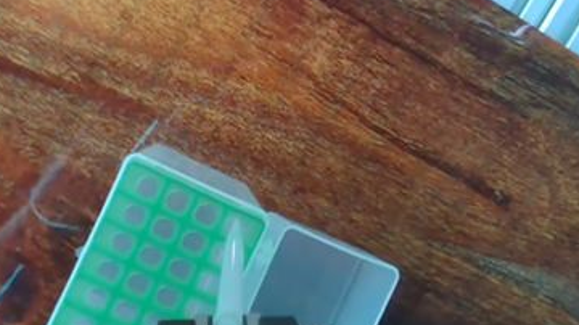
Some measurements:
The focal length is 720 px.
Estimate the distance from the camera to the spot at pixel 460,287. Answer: 0.557 metres
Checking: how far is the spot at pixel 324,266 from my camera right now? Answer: 0.462 metres
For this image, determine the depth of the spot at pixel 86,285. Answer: 0.394 metres
